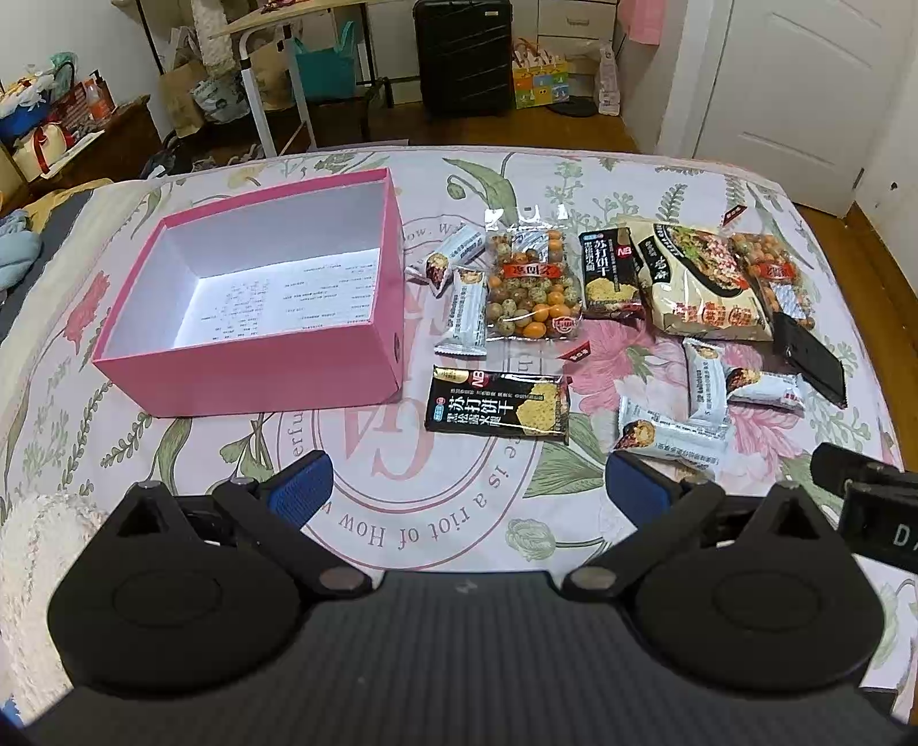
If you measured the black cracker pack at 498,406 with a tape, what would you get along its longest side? 4.6 in
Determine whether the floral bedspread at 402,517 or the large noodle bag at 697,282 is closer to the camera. the floral bedspread
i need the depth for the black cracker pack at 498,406 13.8 in
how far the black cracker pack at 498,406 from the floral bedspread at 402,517 4.7 in
